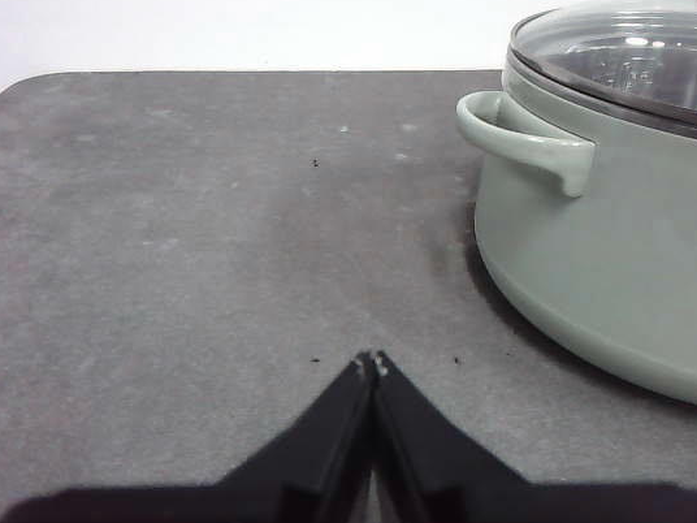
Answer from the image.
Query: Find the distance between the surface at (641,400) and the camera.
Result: About 280 mm.
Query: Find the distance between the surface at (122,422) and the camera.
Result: About 275 mm.
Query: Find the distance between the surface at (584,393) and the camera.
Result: About 284 mm.
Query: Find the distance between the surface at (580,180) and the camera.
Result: About 240 mm.
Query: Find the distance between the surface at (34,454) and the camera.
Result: About 260 mm.
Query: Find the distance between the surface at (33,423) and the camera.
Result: About 275 mm.
